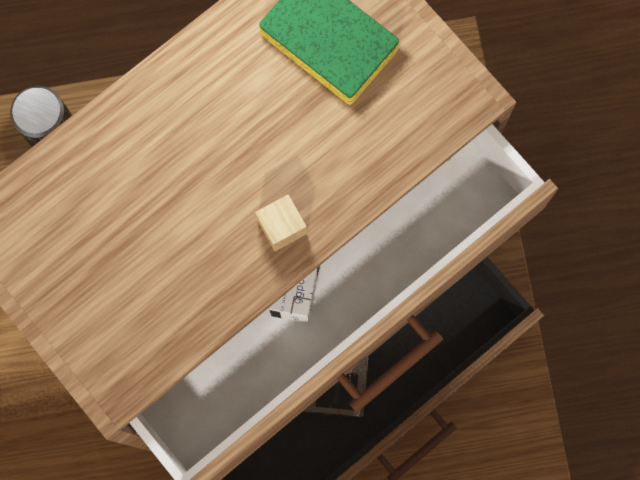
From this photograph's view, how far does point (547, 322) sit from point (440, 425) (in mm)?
842

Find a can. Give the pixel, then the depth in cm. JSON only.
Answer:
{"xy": [38, 113], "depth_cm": 161.4}

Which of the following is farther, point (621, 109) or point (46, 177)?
point (621, 109)

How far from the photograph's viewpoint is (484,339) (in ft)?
5.450

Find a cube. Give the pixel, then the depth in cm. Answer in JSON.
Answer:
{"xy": [281, 222], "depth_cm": 114.0}

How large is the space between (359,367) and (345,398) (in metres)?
0.042

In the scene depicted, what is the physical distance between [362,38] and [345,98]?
5.5 cm

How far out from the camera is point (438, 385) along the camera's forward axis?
62.30 inches

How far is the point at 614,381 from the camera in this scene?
237.2cm

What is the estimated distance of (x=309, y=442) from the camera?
1.639 m

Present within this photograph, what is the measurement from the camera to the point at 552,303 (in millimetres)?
2400

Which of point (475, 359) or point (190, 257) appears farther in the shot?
point (475, 359)

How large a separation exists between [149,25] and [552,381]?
1.004 meters

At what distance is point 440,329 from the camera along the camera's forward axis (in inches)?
65.52

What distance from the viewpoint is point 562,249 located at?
2.419m

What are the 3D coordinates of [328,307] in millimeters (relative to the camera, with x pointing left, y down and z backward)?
(-8, 64, -1259)

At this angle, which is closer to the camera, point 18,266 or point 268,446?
point 18,266

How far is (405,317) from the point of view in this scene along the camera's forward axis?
118.1 cm

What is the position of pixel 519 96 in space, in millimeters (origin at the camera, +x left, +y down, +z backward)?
(-374, -269, -2476)
